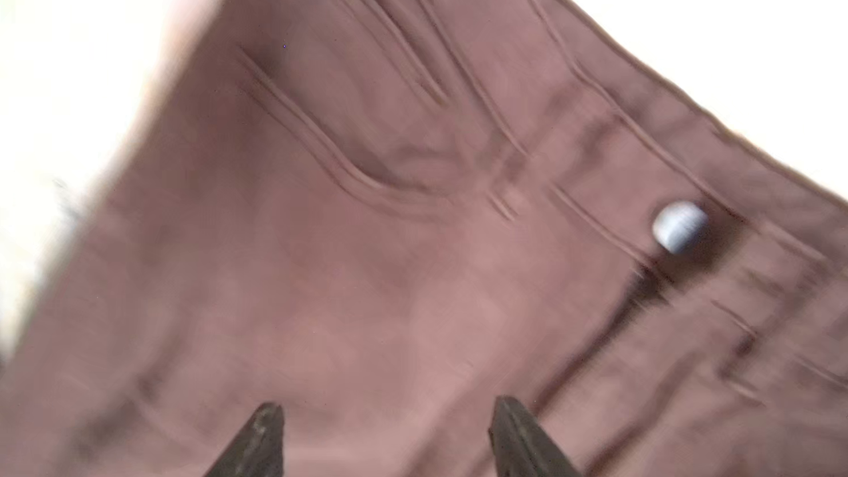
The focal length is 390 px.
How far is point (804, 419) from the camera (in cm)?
14.8
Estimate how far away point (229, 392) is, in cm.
19.3
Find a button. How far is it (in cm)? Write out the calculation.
Position in the image: (681, 221)
Endpoints: (663, 209), (694, 240)
Size in pixels = sqrt((694 - 663)^2 + (240 - 209)^2) = 44 px
Physical size: about 1.7 cm
Depth = focal length * physical size / size in pixels = 390 * 1.7 / 44 = 15.1 cm
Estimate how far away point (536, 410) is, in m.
0.169
